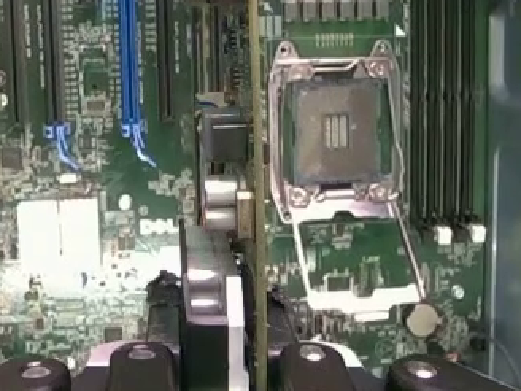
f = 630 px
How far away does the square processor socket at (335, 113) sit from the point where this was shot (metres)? 0.354 m
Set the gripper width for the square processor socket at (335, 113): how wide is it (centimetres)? 5.0 cm
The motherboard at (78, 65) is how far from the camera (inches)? 13.5 in
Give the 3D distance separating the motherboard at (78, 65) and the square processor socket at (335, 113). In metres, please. 0.146 m
